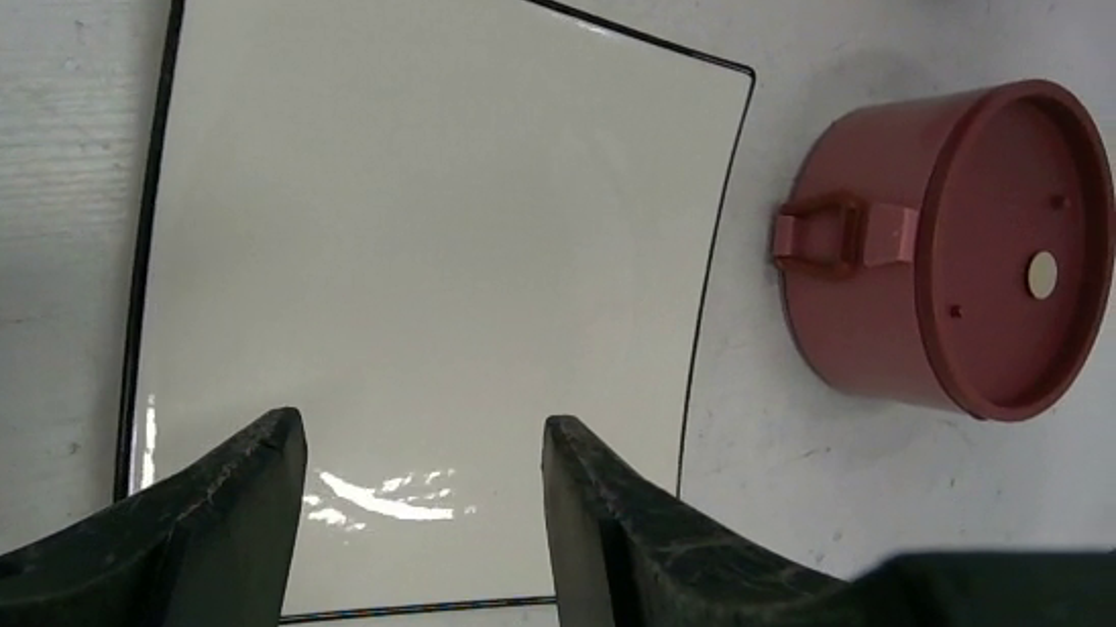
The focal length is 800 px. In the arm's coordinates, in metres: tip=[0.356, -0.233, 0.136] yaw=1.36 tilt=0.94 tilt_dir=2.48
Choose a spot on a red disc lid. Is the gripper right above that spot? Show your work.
Red disc lid: pixel (1019, 216)
Going straight down, the gripper lands at: (251, 373)
Gap right in the picture ~ 0.321 m
Gap up in the picture ~ 0.057 m
Picture right, in the arm's axes = (cos(yaw), sin(yaw)) = (cos(1.36), sin(1.36)) = (0.209, 0.978)
Picture up, in the arm's axes = (-sin(yaw), cos(yaw)) = (-0.978, 0.209)
Move = gap right * picture right + gap up * picture up = 0.321 * (0.209, 0.978) + 0.057 * (-0.978, 0.209) = (0.011, 0.326) m
Target = tip + move = (0.356, -0.233) + (0.011, 0.326) = (0.367, 0.093) m
Length of the move = sqrt(0.011**2 + 0.326**2) = 0.326 m
Lined up (within 0.02 m)? 0.326 >= 0.02, so no
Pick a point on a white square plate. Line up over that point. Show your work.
White square plate: pixel (434, 192)
Going straight down, the gripper lands at: (251, 373)
Gap right in the picture ~ 0.064 m
Gap up in the picture ~ 0.059 m
Picture right, in the arm's axes = (cos(yaw), sin(yaw)) = (cos(1.36), sin(1.36)) = (0.209, 0.978)
Picture up, in the arm's axes = (-sin(yaw), cos(yaw)) = (-0.978, 0.209)
Move = gap right * picture right + gap up * picture up = 0.064 * (0.209, 0.978) + 0.059 * (-0.978, 0.209) = (-0.044, 0.075) m
Target = tip + move = (0.356, -0.233) + (-0.044, 0.075) = (0.312, -0.158) m
Length of the move = sqrt((-0.044)**2 + 0.075**2) = 0.087 m
Already lined up (within 0.02 m)? 0.087 >= 0.02, so no
